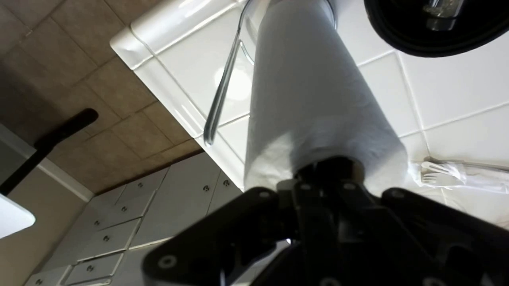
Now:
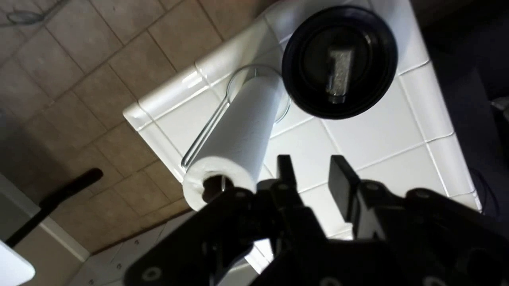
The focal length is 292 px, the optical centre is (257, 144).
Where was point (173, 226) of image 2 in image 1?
[178, 171]
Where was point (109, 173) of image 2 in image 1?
[105, 114]
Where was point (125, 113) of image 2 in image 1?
[113, 44]
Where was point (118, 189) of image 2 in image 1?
[116, 131]
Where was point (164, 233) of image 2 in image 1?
[168, 177]
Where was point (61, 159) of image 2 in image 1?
[50, 98]
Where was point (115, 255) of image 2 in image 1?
[119, 197]
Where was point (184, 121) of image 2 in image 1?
[198, 56]
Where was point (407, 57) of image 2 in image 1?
out of view
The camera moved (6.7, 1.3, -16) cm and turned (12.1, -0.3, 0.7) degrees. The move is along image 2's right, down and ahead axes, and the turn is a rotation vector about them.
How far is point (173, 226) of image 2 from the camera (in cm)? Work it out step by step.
Match in image 1: (178, 171)
Lens distortion: small
Without the rotation = (178, 171) rotated by (-12.1, 0.3, -0.7) degrees = (177, 236)
Parallax in y = 236 - 226 = 10 px
Pixels from centre = 236 - 144 = 92 px
Depth = (focal length * move down - pixels from centre * move ahead) / parallax = (292 * 1.3 - 92 * (-16)) / 10 = (379.6 - (-1472)) / 10 = 1851.6 / 10 = 185.2 cm
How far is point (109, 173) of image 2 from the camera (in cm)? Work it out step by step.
Match in image 1: (105, 114)
Lens distortion: small
Without the rotation = (105, 114) rotated by (-12.1, 0.3, -0.7) degrees = (107, 178)
Parallax in y = 178 - 173 = 5 px, too small to triangulate
Depth by eye ≈ 196.4 cm
